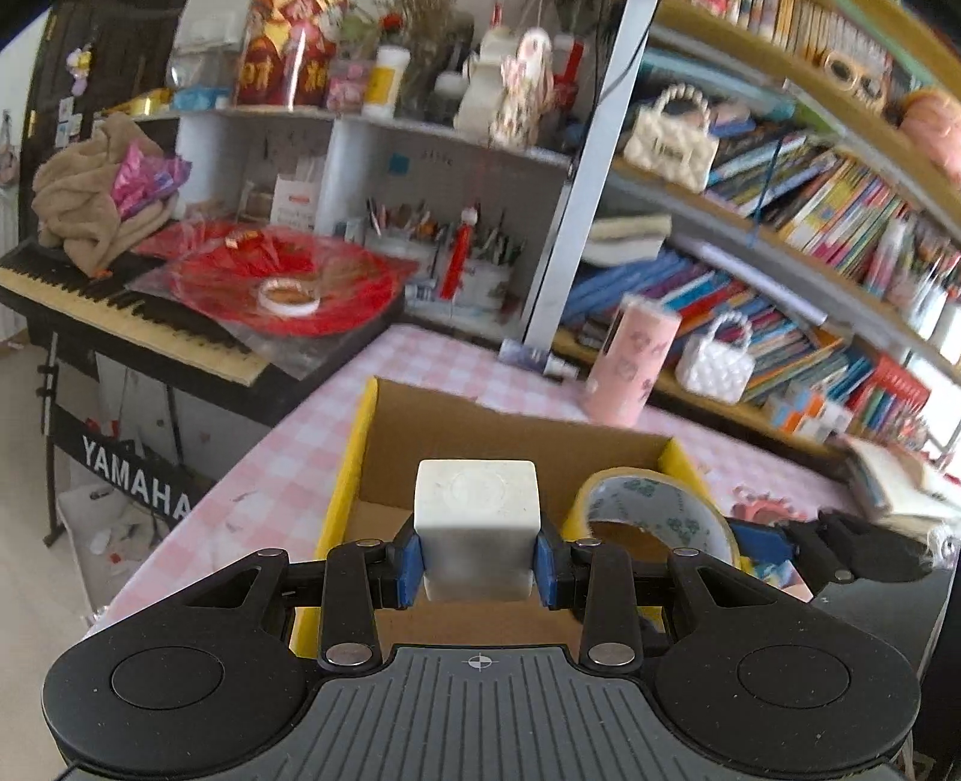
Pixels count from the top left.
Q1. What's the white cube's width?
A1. About 0.034 metres

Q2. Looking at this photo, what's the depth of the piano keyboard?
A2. About 0.465 metres

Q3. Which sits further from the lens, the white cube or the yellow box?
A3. The yellow box

